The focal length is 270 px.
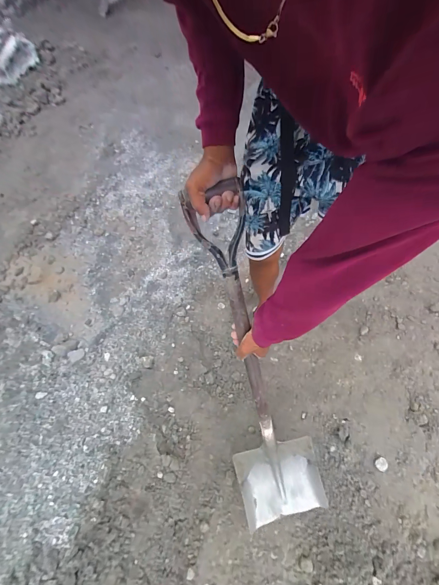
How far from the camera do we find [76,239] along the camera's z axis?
1.513 metres

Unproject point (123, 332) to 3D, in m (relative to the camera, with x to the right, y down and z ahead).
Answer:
(-0.414, 0.175, 1.154)

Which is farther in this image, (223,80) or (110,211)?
(110,211)

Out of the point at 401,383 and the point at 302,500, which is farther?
the point at 401,383

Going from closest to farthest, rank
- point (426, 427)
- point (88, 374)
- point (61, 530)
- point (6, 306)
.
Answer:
point (61, 530), point (426, 427), point (88, 374), point (6, 306)

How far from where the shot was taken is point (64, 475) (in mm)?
843

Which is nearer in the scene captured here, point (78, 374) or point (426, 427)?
point (426, 427)

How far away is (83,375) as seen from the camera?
1086 mm

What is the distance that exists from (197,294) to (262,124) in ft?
2.598

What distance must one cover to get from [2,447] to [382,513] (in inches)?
48.82

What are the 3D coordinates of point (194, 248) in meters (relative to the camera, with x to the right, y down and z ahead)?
(-0.124, -0.220, 1.348)

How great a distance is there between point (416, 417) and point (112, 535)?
3.382ft

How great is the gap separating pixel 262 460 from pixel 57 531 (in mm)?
620

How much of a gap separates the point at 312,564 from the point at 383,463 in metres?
0.355

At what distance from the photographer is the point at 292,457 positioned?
0.796 metres

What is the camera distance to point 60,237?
1.544 metres

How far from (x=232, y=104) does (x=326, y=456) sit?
101.0 centimetres

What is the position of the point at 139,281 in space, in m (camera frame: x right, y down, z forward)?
(-0.396, -0.053, 1.316)

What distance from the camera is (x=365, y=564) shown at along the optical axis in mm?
747

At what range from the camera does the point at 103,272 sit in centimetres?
138.7

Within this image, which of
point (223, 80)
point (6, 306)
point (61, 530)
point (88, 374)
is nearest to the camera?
point (223, 80)

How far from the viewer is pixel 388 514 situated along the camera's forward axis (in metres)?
0.809

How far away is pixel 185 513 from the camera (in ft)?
2.728
